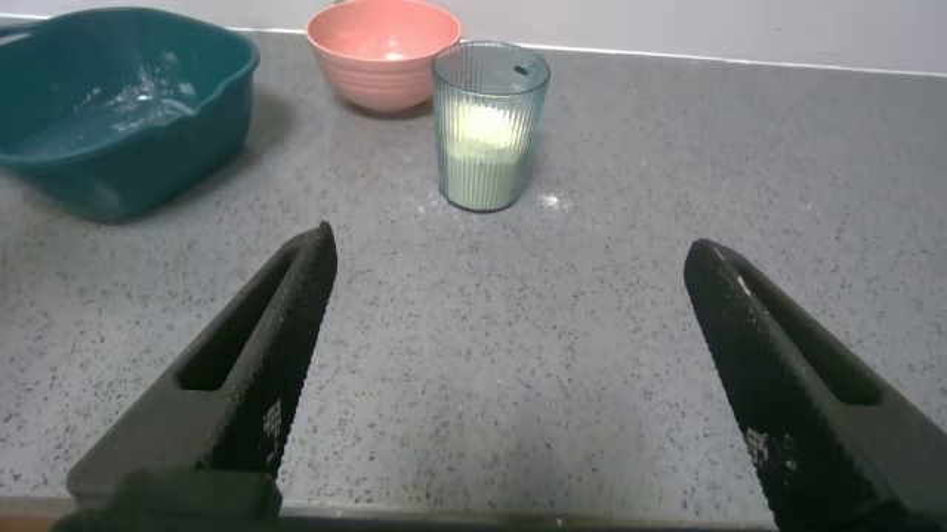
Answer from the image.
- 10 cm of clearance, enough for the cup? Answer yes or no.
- yes
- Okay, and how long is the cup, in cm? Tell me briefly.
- around 12.9 cm
